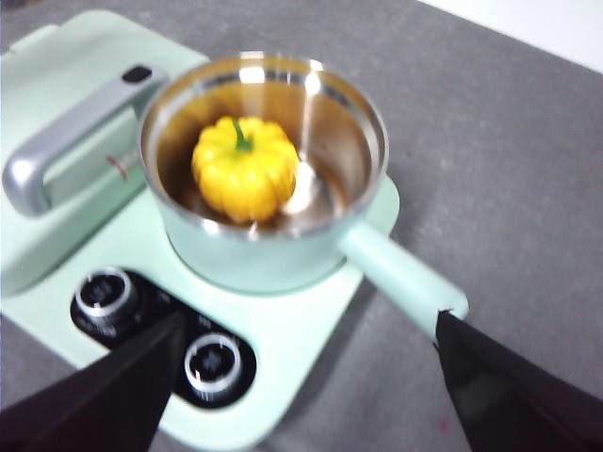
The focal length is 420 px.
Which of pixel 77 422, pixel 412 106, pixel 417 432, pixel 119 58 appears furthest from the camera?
pixel 412 106

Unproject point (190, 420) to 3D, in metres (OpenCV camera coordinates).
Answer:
(-0.070, 0.116, 0.253)

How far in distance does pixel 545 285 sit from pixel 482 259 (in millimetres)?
59

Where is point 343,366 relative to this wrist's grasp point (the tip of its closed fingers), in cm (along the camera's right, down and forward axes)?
(2.6, 8.3, 21.2)

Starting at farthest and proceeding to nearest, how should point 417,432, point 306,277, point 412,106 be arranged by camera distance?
1. point 412,106
2. point 417,432
3. point 306,277

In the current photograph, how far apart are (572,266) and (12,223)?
0.461m

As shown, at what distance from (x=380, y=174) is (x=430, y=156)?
0.773ft

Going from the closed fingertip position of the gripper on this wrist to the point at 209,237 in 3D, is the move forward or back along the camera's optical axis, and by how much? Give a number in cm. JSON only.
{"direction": "forward", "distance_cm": 12.0}

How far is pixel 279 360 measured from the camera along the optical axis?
10.93 inches

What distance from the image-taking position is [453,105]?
513 millimetres

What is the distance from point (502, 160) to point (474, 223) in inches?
3.94

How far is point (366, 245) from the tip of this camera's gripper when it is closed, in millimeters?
140

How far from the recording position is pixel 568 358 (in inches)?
14.02

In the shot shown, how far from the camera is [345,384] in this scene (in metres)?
0.328

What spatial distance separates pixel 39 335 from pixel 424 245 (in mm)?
315

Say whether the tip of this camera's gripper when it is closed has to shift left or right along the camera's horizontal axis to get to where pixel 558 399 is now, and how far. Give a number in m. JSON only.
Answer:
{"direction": "right", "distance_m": 0.043}

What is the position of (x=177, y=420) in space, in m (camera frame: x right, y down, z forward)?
(-0.078, 0.116, 0.252)

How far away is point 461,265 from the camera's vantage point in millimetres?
395

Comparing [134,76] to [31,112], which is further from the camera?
[31,112]

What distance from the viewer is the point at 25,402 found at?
77mm

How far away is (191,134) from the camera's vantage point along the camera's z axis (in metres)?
0.310

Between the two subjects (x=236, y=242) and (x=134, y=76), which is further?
(x=134, y=76)

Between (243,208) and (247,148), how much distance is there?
0.043 meters

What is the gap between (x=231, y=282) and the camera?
0.290m

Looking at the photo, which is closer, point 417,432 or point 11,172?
point 11,172

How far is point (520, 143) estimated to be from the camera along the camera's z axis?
19.25 inches

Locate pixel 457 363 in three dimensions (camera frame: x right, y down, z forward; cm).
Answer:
(3.6, 3.4, 10.5)
